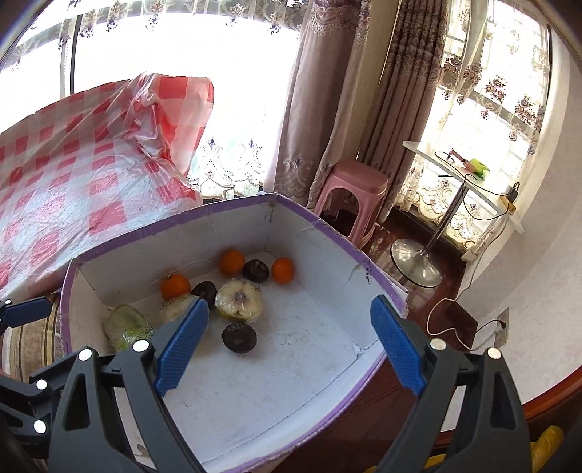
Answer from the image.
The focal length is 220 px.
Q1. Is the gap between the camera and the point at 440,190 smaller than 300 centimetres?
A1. Yes.

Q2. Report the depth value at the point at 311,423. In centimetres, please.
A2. 12.8 centimetres.

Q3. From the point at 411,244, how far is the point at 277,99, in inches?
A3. 49.8 inches.

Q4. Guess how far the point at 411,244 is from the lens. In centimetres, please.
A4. 143.3 centimetres.

